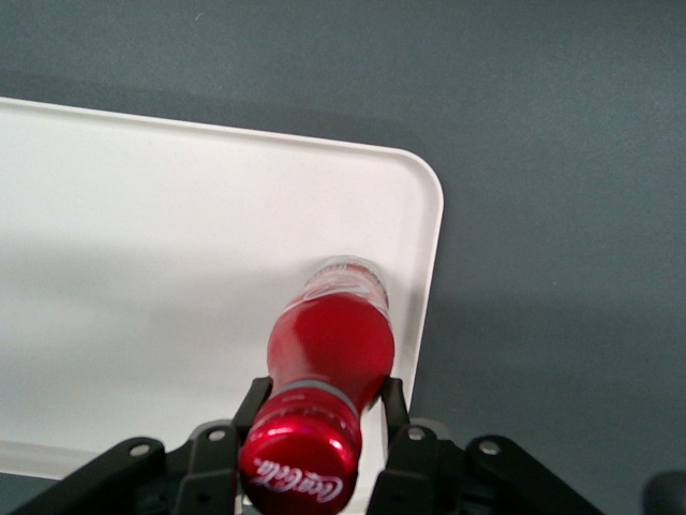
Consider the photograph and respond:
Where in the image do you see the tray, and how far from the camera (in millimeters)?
(130,259), 290 millimeters

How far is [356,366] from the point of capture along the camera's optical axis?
146mm

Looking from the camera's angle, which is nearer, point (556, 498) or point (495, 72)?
point (556, 498)

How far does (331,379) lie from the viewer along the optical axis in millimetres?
136

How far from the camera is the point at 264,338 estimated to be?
0.977ft

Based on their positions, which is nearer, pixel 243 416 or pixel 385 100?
pixel 243 416

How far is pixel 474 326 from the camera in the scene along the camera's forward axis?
0.973ft

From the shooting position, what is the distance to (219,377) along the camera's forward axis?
11.91 inches

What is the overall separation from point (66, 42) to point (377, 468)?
1.209 ft

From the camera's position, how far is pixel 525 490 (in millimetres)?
84

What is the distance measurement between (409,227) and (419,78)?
0.098 metres

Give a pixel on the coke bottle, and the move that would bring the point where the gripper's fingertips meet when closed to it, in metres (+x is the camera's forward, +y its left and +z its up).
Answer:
(327, 366), offset (-0.015, -0.003, 0.016)

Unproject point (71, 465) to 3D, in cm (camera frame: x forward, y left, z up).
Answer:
(31.2, 21.1, -15.8)

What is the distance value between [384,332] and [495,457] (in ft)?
0.254

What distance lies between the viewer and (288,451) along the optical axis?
10.2cm

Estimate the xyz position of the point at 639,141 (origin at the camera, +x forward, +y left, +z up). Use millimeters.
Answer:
(275, -196, 79)

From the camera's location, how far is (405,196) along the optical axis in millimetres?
281

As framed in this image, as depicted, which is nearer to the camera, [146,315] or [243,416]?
[243,416]

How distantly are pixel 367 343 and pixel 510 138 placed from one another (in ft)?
0.633
